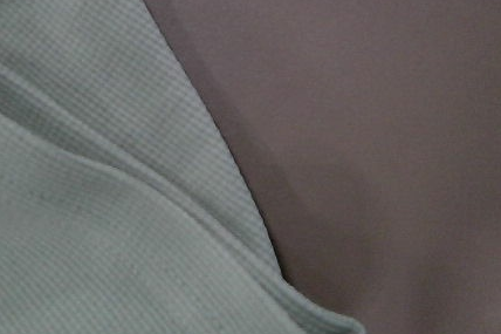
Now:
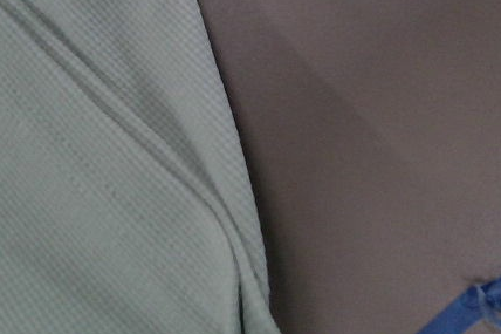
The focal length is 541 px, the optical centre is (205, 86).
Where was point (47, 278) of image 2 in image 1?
out of view
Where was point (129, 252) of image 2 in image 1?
out of view
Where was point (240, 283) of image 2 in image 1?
out of view
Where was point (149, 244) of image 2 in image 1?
out of view
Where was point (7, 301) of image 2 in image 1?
out of view
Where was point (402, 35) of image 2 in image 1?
out of view
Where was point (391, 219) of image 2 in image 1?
out of view
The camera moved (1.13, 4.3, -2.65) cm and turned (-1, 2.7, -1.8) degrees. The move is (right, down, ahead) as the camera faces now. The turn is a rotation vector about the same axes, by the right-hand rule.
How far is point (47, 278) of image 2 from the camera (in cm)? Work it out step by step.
Same point in image 1: out of view, so can't triangulate
Depth by eye ≈ 17.0 cm
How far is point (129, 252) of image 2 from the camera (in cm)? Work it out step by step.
Same point in image 1: out of view, so can't triangulate
Depth by eye ≈ 16.7 cm
